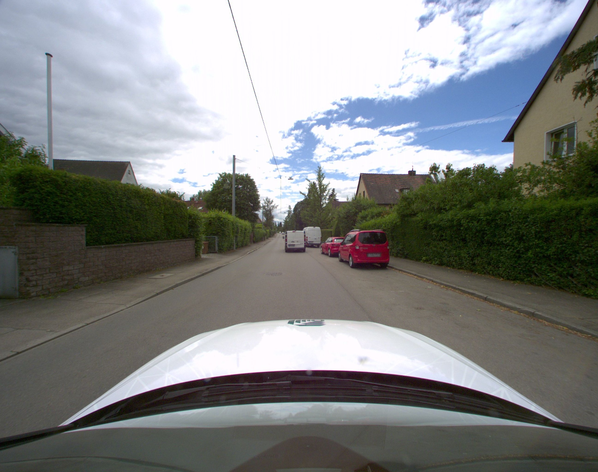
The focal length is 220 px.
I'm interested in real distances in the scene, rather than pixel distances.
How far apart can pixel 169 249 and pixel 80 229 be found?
4113 mm

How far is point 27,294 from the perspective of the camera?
524 cm

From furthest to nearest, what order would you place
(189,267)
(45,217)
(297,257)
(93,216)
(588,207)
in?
1. (297,257)
2. (189,267)
3. (93,216)
4. (45,217)
5. (588,207)

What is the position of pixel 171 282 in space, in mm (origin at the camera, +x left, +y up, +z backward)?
(4135, -1476, -7015)

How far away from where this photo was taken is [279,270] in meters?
9.43

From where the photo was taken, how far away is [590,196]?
4.90 meters

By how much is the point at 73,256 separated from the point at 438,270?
11.6m

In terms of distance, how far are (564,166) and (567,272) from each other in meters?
2.52

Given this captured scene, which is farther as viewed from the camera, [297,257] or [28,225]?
[297,257]

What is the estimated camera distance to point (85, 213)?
652 cm

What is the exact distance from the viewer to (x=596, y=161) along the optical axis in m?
5.12

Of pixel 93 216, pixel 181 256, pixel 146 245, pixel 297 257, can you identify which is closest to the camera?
pixel 93 216

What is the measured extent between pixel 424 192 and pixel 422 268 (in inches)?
139

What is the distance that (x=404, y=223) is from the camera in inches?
469

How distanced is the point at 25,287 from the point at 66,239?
4.35 ft

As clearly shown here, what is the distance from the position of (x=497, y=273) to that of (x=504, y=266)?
48cm

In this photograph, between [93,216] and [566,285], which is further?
[93,216]

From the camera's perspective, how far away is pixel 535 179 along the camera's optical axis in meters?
5.73

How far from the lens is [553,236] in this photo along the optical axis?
5.22m

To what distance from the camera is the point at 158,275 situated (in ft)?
26.6

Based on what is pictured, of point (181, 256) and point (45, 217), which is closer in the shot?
point (45, 217)

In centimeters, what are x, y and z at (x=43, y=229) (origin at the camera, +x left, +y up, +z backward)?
(635, 12, -548)

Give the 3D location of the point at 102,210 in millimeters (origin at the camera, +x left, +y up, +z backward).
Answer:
(6312, 760, -7044)
